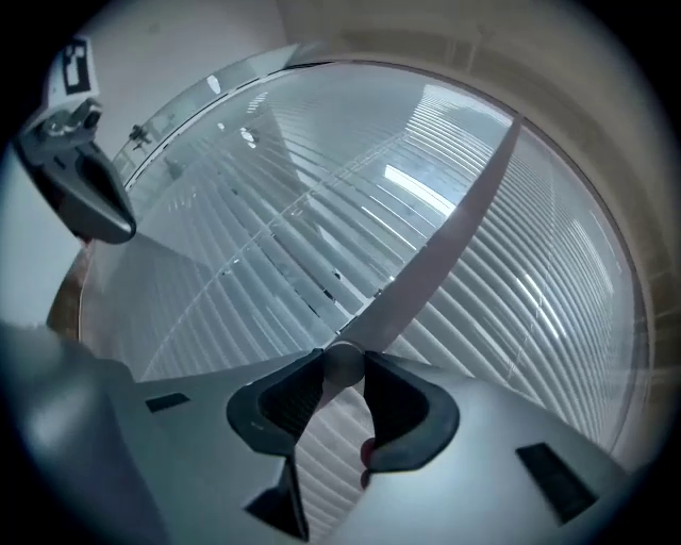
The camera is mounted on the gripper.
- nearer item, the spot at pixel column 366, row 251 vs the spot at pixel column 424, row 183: the spot at pixel column 366, row 251
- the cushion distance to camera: can't see any cushion
